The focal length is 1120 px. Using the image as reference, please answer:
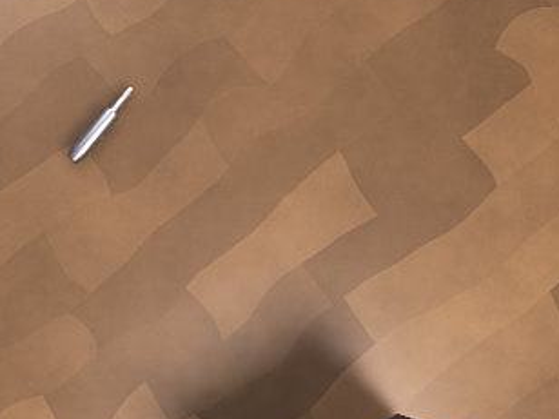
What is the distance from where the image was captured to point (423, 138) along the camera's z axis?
662 millimetres

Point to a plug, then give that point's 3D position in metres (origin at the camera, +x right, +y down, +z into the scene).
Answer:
[97, 129], at (-0.099, -0.044, 0.608)

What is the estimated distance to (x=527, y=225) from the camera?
2.209 ft

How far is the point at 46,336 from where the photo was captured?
0.604 metres

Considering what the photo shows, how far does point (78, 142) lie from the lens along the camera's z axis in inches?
23.86

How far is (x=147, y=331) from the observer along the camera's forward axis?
0.618 metres
